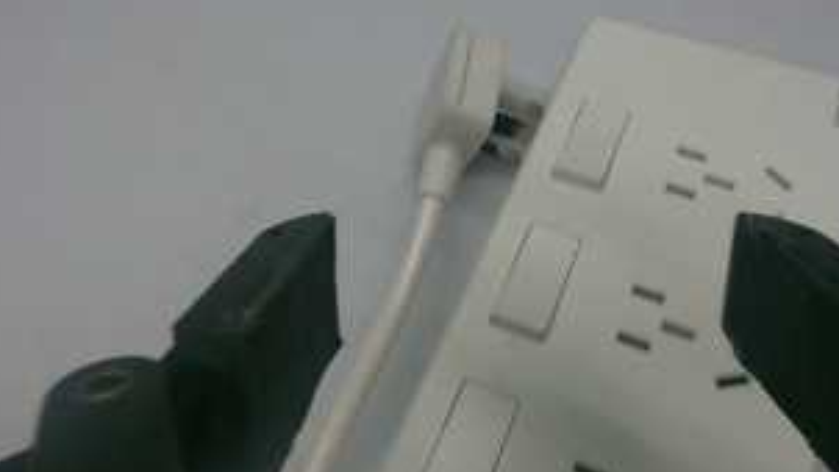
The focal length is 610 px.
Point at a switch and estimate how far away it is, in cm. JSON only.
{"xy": [537, 279], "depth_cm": 14.8}
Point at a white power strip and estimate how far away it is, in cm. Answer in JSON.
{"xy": [593, 437], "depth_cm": 13.0}
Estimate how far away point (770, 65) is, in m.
0.18
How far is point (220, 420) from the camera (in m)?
0.07
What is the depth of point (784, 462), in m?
0.13
